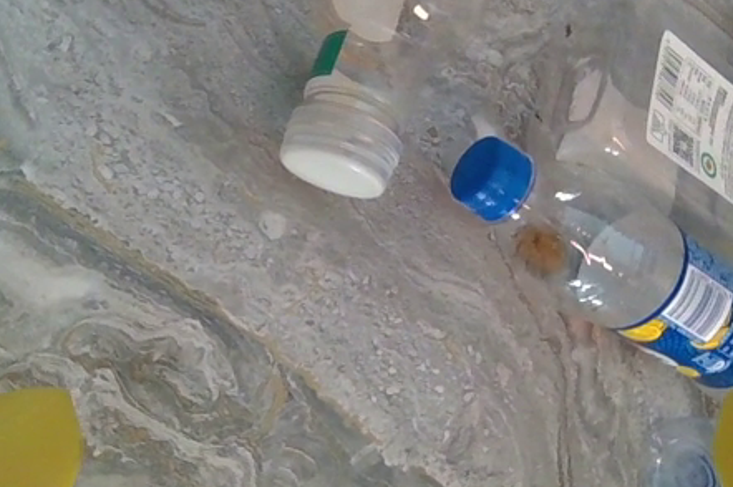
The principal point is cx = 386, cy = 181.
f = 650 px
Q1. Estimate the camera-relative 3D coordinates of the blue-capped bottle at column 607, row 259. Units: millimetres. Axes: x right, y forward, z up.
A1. (91, 266, -32)

